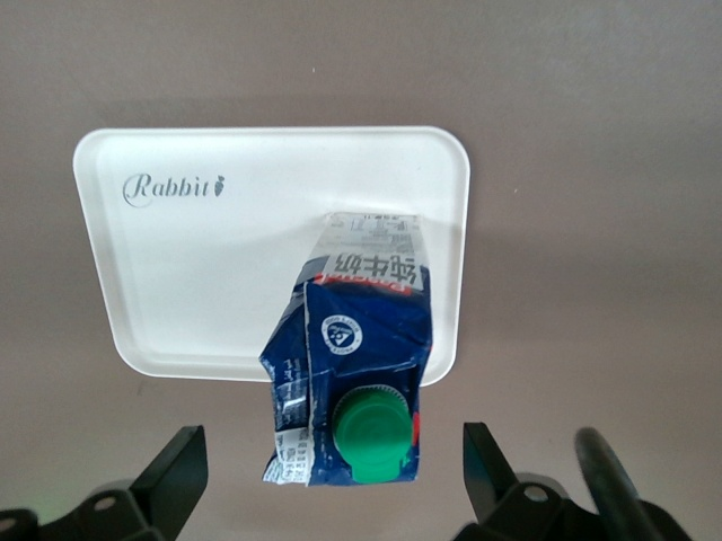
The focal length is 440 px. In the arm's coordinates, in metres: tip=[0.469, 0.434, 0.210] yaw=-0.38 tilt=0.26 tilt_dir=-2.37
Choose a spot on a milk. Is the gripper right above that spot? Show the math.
Milk: at (355, 337)
Where the gripper would land: (335, 431)
Offset right in the image ~ 0.006 m
Offset up in the image ~ 0.028 m
Image right, in the arm's axes = (cos(yaw), sin(yaw)) = (cos(-0.38), sin(-0.38)) = (0.929, -0.371)
Image up, in the arm's axes = (-sin(yaw), cos(yaw)) = (0.371, 0.929)
Move = offset right * image right + offset up * image up = 0.006 * (0.929, -0.371) + 0.028 * (0.371, 0.929) = (0.016, 0.024) m
Target = tip + move = (0.469, 0.434) + (0.016, 0.024) = (0.485, 0.458) m
Length of the move = sqrt(0.016**2 + 0.024**2) = 0.029 m
Lined up (within 0.02 m)? 0.029 >= 0.02, so no
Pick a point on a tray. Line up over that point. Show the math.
Tray: at (203, 282)
Where the gripper would land: (335, 431)
Offset right in the image ~ -0.147 m
Offset up in the image ~ -0.024 m (measured parallel to the ground, though from here the point appears above the landing spot)
Image right, in the arm's axes = (cos(yaw), sin(yaw)) = (cos(-0.38), sin(-0.38)) = (0.929, -0.371)
Image up, in the arm's axes = (-sin(yaw), cos(yaw)) = (0.371, 0.929)
Move = offset right * image right + offset up * image up = -0.147 * (0.929, -0.371) + (-0.024) * (0.371, 0.929) = (-0.145, 0.032) m
Target = tip + move = (0.469, 0.434) + (-0.145, 0.032) = (0.324, 0.466) m
Length of the move = sqrt((-0.145)**2 + 0.032**2) = 0.148 m
Already lined up (within 0.02 m)? 0.148 >= 0.02, so no
